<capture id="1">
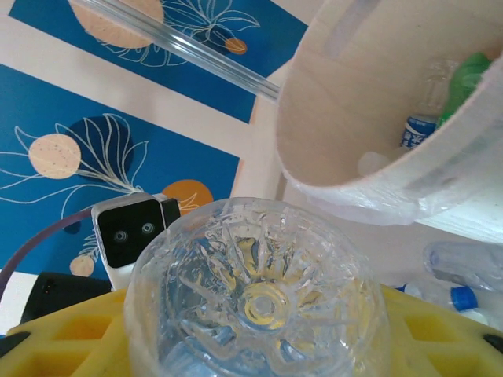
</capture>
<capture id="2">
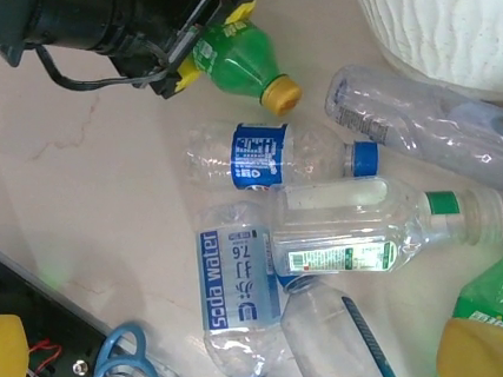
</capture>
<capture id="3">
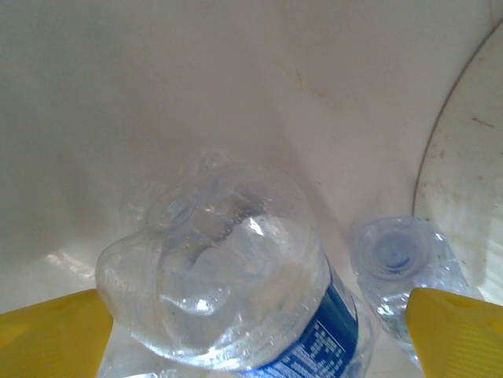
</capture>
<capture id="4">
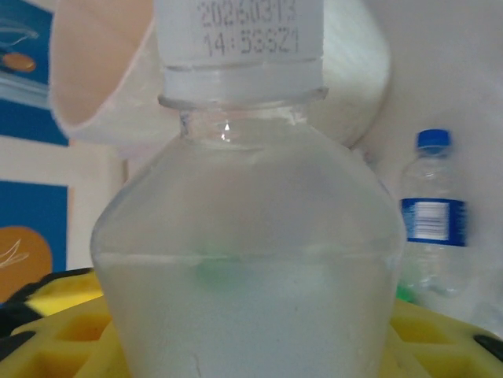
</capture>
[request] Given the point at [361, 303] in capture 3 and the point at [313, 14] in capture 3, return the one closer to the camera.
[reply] The point at [313, 14] in capture 3
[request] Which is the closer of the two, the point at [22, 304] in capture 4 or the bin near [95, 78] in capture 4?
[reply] The point at [22, 304] in capture 4
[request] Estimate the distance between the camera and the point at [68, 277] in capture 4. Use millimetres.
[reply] 199 mm
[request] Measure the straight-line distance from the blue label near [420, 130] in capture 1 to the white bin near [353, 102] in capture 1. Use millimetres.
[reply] 91 mm
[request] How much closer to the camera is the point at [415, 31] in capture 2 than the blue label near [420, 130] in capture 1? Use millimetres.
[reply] 113 mm
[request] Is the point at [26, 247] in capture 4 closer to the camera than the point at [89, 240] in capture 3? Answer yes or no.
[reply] No
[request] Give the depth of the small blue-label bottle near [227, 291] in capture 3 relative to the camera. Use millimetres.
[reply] 96 mm
